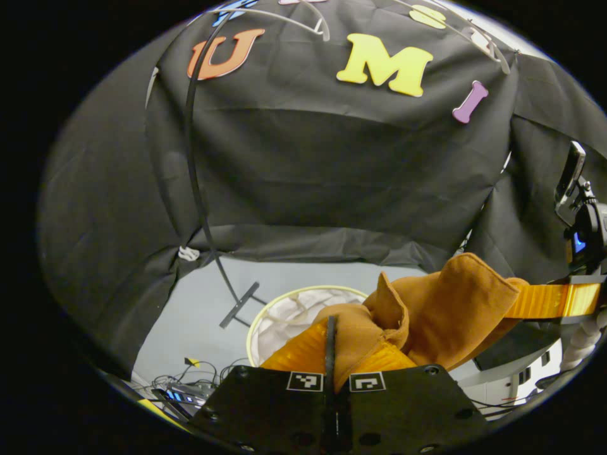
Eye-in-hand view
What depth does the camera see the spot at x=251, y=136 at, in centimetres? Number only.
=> 66
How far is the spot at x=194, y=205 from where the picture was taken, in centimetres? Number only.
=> 83
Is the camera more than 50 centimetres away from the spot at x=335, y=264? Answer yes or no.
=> yes
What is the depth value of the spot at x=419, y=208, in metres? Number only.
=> 0.87
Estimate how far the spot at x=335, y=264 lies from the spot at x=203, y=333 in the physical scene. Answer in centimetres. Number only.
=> 77
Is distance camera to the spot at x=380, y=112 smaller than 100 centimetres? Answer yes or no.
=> yes
